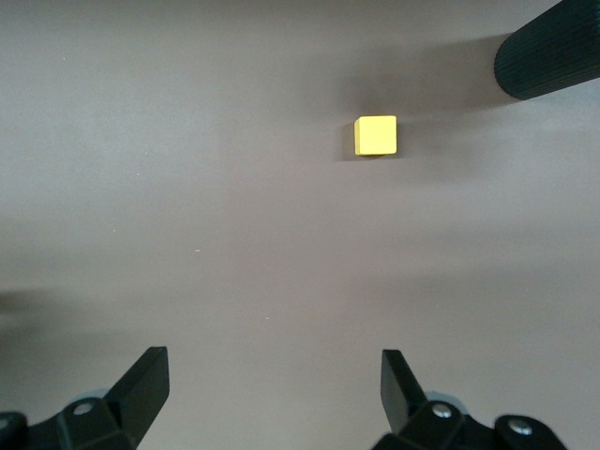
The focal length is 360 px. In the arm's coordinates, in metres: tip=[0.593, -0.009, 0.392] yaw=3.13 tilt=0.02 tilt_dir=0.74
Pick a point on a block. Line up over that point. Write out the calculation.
Block: at (375, 135)
Spot straight below the gripper: (296, 232)
Gap right in the picture ≈ 0.109 m
Gap up in the picture ≈ 0.138 m
Picture right, in the arm's axes = (cos(yaw), sin(yaw)) = (cos(3.13), sin(3.13)) = (-1.000, 0.012)
Picture up, in the arm's axes = (-sin(yaw), cos(yaw)) = (-0.012, -1.000)
Move = gap right × picture right + gap up × picture up = 0.109 × (-1.000, 0.012) + 0.138 × (-0.012, -1.000) = (-0.111, -0.137) m
Target = tip + move = (0.593, -0.009) + (-0.111, -0.137) = (0.482, -0.146) m
Distance to move = √((-0.111)² + (-0.137)²) = 0.176 m
Lined up before the move (within 0.02 m)? 0.176 ≥ 0.02, so no
